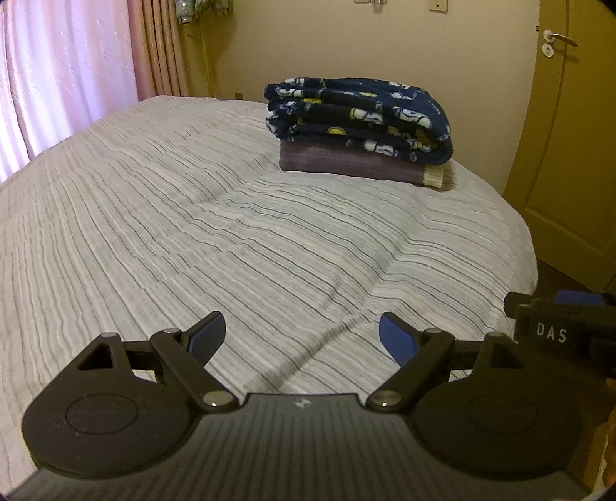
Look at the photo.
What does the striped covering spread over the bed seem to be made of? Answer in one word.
Fabric
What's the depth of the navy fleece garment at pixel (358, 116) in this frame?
39.7cm
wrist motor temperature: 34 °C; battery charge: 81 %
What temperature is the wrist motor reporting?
The wrist motor is reporting 34 °C.
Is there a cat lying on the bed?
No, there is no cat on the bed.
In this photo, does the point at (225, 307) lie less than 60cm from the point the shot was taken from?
Yes
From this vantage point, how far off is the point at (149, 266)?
32.1cm
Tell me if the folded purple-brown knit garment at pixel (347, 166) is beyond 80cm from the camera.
No
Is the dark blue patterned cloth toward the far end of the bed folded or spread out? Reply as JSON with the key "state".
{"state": "folded"}
